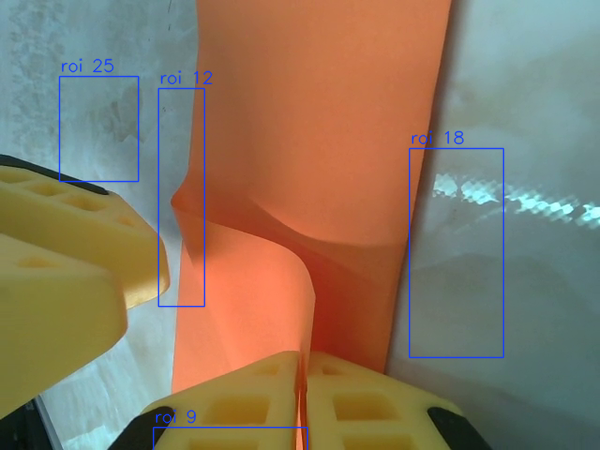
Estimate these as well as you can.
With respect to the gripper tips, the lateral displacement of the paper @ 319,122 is 0.004 metres right.
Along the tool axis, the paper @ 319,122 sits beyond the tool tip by 0.029 metres.
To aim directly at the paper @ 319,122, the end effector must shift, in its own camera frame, up.
